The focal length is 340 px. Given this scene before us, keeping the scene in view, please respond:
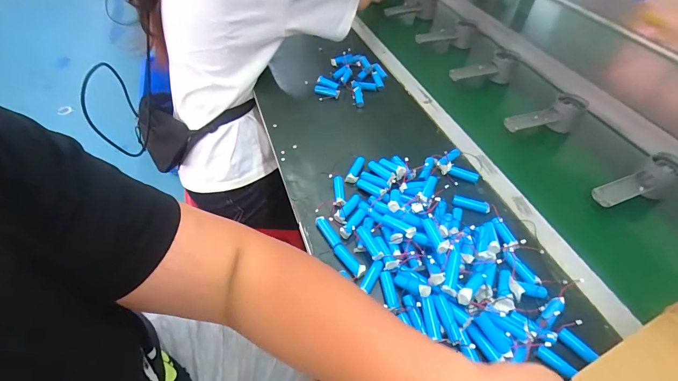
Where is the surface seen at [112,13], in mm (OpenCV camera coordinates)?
(-1031, -806, 1568)

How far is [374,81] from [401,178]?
0.286 metres

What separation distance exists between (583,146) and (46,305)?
2.561ft

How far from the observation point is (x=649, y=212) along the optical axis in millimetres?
574

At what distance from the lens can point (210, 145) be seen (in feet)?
2.355

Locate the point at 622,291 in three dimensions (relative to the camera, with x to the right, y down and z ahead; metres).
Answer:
(0.504, 0.179, 0.612)

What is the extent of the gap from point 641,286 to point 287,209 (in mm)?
689

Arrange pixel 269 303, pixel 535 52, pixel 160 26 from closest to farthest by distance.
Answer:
pixel 269 303
pixel 160 26
pixel 535 52

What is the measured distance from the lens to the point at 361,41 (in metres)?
0.804

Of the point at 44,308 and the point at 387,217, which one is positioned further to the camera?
the point at 387,217

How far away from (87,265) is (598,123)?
77.2 cm

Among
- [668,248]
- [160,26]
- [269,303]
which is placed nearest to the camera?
[269,303]

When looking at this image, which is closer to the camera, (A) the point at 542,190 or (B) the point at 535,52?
(A) the point at 542,190

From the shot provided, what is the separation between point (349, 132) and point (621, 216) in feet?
1.663

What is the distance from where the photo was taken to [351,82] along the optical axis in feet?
2.364

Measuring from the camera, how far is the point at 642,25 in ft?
5.202

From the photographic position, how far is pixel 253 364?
509 mm

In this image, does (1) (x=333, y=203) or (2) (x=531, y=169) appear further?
(2) (x=531, y=169)

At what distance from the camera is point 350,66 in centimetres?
74.6

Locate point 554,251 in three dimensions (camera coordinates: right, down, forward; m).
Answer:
(0.297, 0.085, 0.474)

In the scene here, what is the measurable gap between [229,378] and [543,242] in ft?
1.569

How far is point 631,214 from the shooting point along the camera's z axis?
591 millimetres

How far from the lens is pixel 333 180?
1.758 feet
